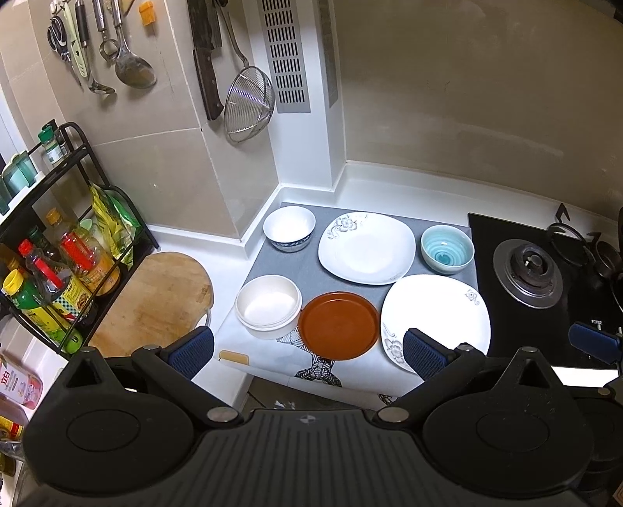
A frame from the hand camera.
**Question:** Point to the teal striped bowl.
**Answer:** (447, 248)

**Question:** Let me know the depth of the surface at (121, 266). [inches] Digits only.
**Answer:** 25.7

**Question:** distance from camera to the surface at (400, 82) in inches? Digits only.
**Answer:** 23.2

**Question:** Does this frame include the round wooden board? Answer yes or no.
**Answer:** Yes.

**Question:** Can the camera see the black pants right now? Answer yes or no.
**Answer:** No.

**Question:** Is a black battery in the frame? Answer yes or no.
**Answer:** No.

**Question:** Point to a cream bowl, then give the depth in inches.
**Answer:** (269, 305), 22.6 inches

